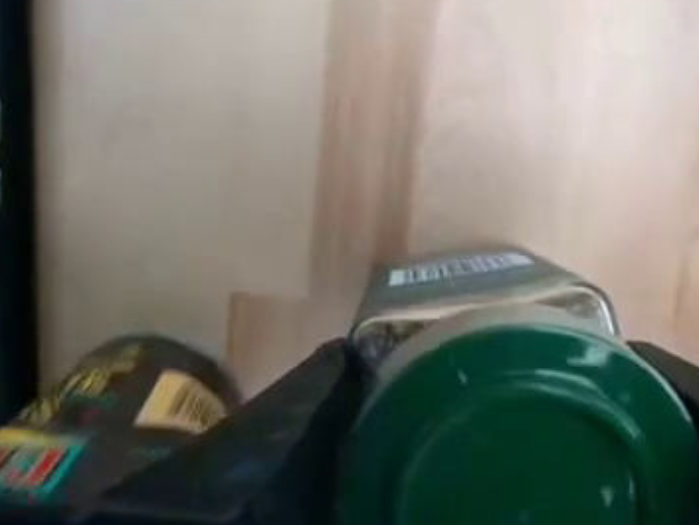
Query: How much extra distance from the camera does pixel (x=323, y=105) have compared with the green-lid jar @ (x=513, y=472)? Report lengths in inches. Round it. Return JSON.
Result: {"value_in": 4}
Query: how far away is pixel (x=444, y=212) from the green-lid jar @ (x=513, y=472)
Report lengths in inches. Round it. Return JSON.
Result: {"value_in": 4}
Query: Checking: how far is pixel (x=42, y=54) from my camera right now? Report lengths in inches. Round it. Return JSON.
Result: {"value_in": 7}
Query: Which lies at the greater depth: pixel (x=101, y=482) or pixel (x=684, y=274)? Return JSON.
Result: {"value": "pixel (x=684, y=274)"}
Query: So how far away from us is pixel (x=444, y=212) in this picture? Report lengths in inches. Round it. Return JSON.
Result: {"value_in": 7}
